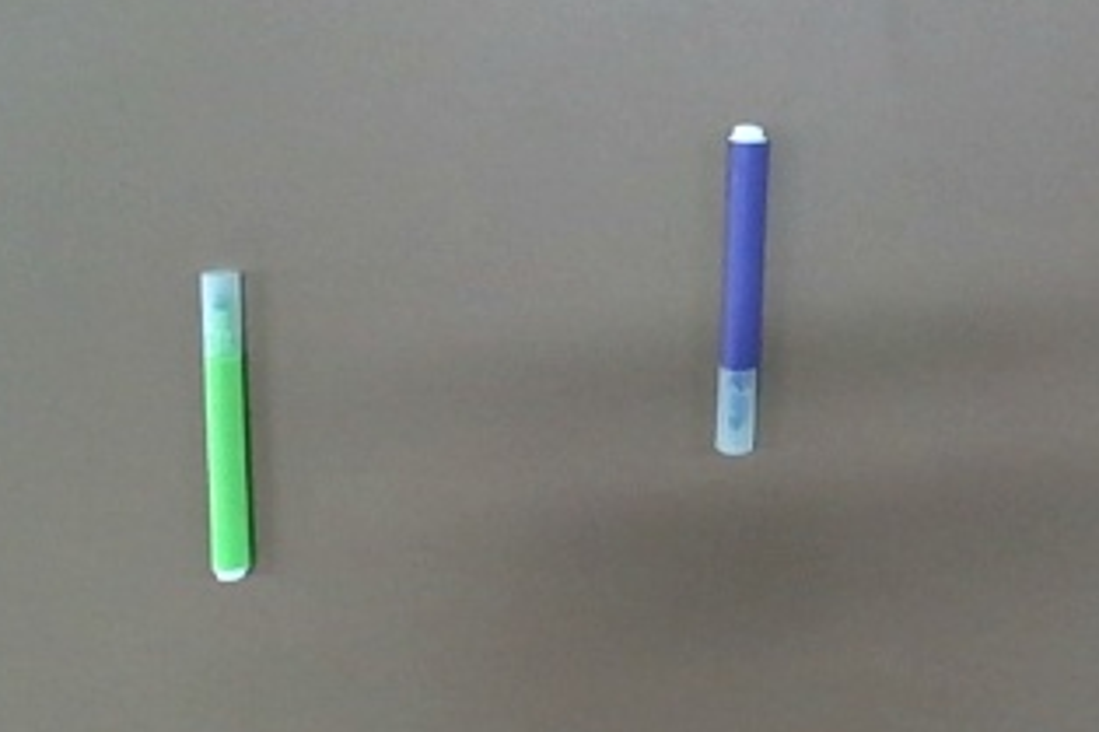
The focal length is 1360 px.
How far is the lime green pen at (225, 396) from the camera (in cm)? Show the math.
Actual size ≈ 13.3 cm
Opposite edges: (221, 271), (232, 579)
Apparent size = √((232 - 221)² + (579 - 271)²) = 308 px
Depth = focal length × actual size / apparent size = 1360 × 13.3 / 308 = 58.7 cm
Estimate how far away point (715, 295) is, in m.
0.551
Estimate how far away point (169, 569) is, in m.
0.589
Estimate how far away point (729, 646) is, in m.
0.581
